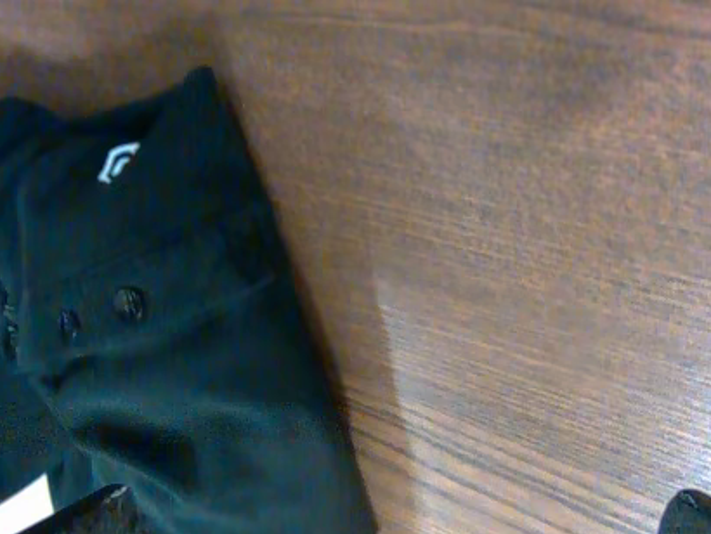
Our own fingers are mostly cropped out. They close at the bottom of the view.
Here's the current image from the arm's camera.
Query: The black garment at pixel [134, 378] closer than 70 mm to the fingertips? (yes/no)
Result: no
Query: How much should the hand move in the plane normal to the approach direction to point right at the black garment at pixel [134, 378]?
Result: left by 97 mm; down by 36 mm
